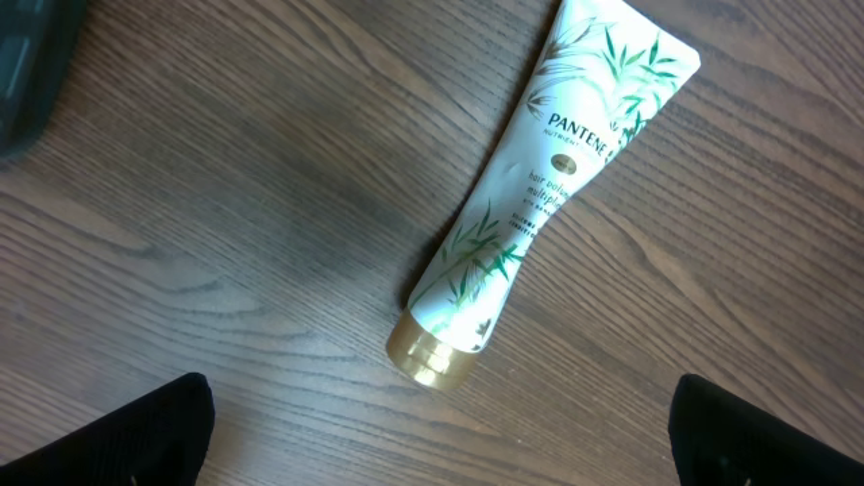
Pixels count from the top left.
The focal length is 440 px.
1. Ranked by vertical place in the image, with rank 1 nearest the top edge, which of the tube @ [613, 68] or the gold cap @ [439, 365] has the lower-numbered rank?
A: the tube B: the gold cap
A: the tube
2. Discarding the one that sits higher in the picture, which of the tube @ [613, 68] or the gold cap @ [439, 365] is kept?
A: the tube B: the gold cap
B: the gold cap
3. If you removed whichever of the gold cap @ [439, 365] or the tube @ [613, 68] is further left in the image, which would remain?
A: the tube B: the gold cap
A: the tube
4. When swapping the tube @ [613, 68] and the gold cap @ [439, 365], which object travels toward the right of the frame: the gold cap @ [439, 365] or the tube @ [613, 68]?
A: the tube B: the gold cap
B: the gold cap
